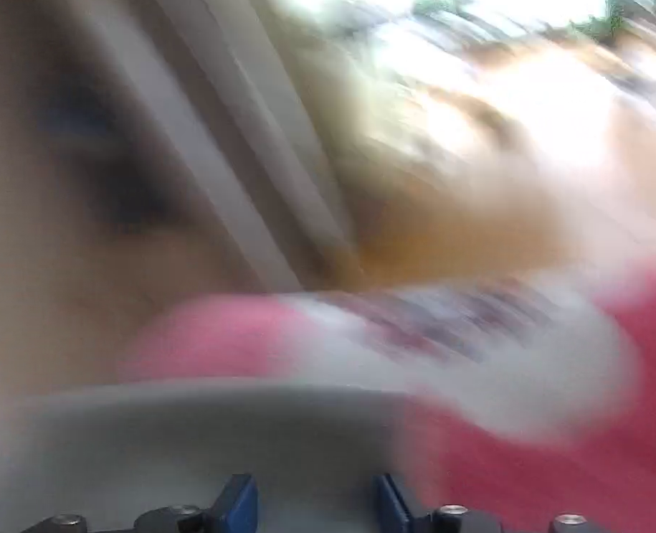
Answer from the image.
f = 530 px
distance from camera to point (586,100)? 183.1 cm.
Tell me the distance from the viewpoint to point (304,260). 131.5 cm.
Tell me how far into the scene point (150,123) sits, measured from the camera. 100.0 cm.
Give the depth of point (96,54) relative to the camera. 93.9 cm.
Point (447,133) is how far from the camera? 202.8 cm.
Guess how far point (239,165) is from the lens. 116.7 cm.
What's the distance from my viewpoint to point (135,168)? 106.9 cm.
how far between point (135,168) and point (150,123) 11.8 cm.
